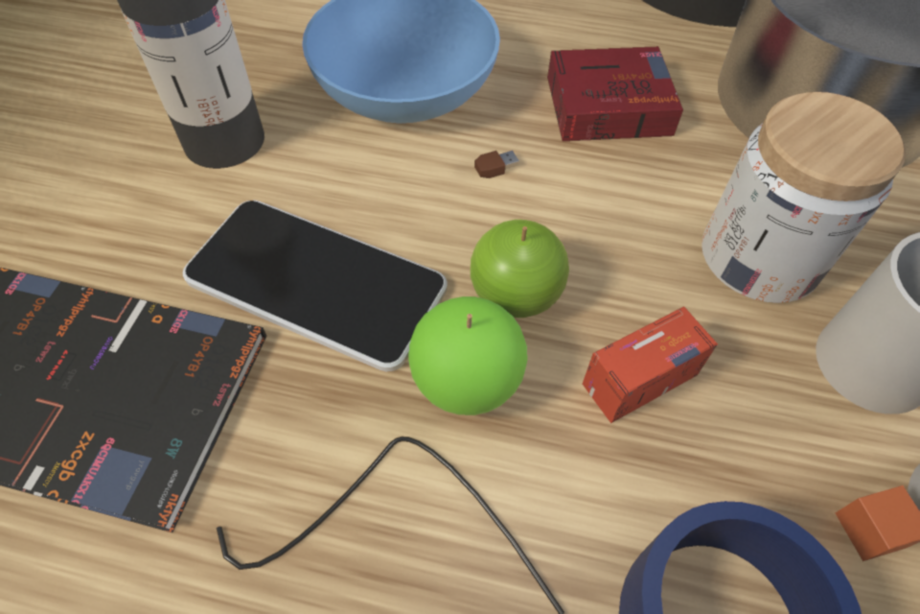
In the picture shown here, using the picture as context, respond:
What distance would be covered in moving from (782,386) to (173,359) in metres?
0.355

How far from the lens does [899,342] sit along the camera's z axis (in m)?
0.343

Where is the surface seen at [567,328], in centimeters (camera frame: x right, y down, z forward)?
(6.7, 1.3, 41.7)

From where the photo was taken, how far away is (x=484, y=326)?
1.139 ft

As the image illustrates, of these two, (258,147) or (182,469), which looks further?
(258,147)

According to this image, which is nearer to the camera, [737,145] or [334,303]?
[334,303]

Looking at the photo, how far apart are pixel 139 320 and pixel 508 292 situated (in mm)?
221

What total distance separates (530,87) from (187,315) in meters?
0.317

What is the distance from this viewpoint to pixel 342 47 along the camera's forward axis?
0.539m

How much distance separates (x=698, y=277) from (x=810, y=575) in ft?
0.641

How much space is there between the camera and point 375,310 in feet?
1.355

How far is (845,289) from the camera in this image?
0.436m

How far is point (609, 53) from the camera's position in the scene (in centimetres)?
52.5

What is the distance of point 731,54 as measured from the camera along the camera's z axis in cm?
51.4

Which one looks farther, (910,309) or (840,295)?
(840,295)

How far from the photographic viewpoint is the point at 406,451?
372mm

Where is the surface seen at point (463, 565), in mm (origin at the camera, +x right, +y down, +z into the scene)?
(2, 130, 339)
